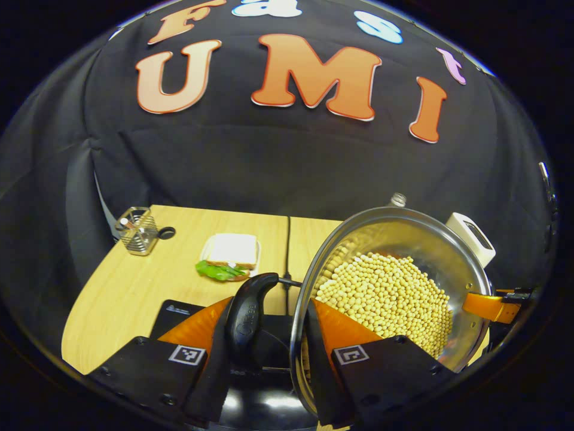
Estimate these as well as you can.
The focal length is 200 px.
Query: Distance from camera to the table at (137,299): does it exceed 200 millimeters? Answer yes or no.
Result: yes
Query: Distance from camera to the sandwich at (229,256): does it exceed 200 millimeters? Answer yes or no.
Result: yes
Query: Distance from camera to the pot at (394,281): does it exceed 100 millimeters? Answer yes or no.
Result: yes
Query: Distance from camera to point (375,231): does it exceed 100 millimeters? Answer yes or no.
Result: yes
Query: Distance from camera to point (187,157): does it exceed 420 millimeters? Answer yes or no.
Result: yes
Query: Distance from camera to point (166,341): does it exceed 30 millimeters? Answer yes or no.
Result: yes
